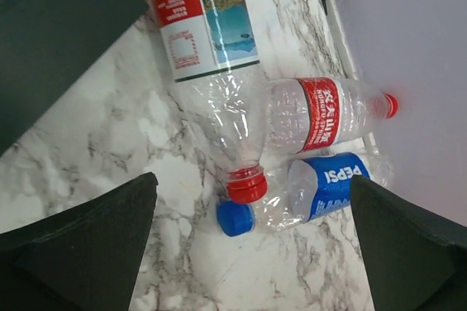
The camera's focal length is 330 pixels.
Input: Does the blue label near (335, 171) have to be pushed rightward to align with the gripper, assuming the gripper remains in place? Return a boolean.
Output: false
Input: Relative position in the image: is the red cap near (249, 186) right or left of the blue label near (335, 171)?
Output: left
